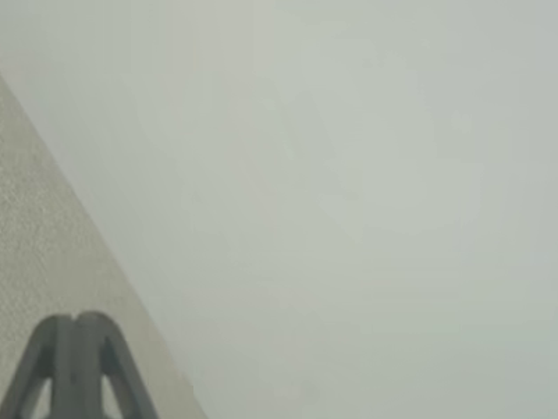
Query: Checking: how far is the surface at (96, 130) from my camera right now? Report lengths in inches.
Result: It's about 24.7 in away.
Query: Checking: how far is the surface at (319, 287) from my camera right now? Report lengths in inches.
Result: It's about 29.5 in away.
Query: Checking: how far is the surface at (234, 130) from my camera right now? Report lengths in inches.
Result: It's about 25.6 in away.
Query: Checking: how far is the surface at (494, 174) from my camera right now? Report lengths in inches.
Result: It's about 28.0 in away.
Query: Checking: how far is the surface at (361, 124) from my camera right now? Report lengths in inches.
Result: It's about 26.2 in away.
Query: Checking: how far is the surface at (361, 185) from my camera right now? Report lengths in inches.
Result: It's about 27.4 in away.
